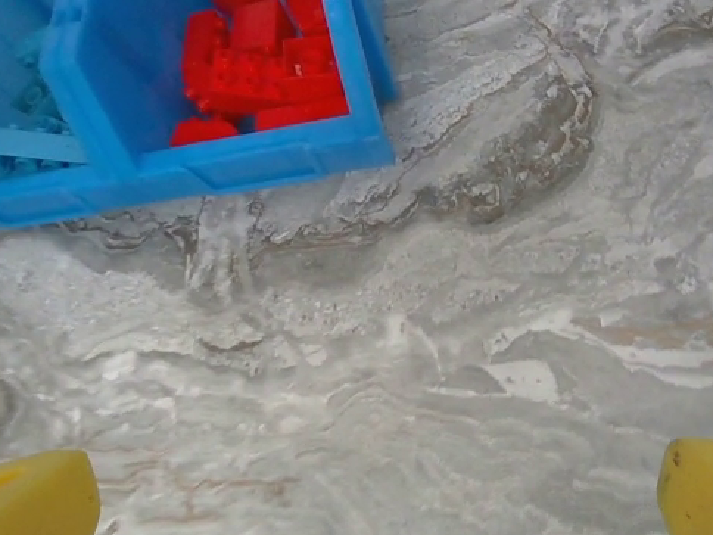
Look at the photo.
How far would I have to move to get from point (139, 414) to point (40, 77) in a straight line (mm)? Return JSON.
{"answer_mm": 269}
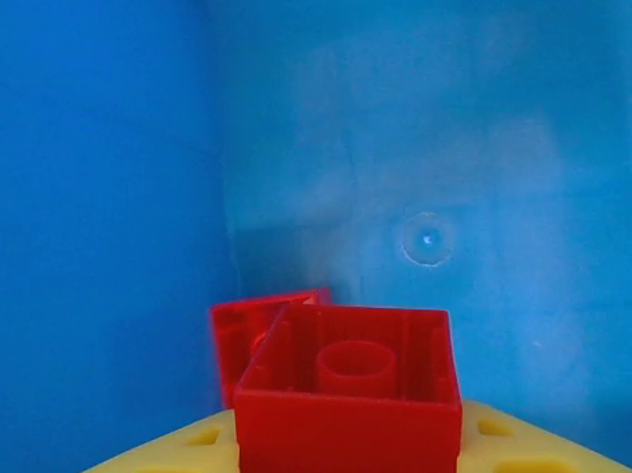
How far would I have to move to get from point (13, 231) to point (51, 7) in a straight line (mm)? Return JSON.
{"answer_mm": 46}
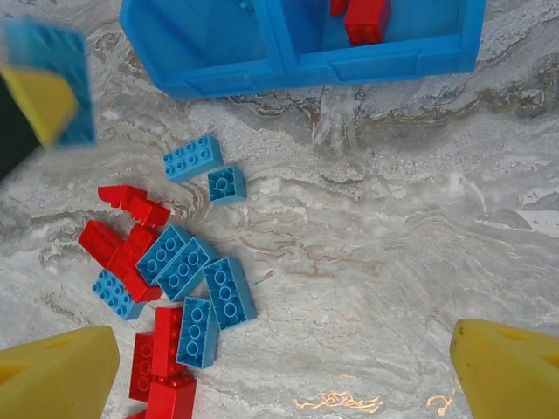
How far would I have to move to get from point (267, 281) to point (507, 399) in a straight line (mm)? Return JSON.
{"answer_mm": 269}
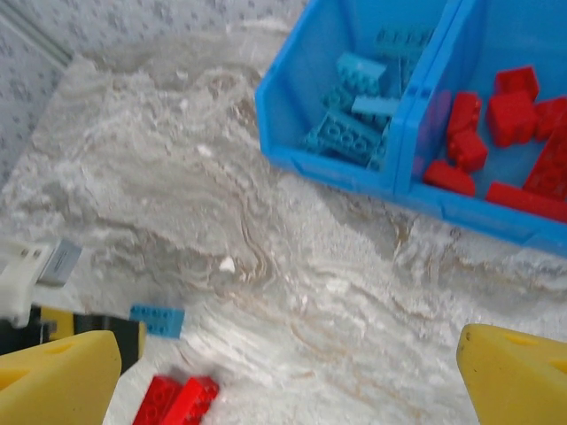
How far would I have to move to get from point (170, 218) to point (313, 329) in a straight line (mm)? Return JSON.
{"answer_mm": 247}
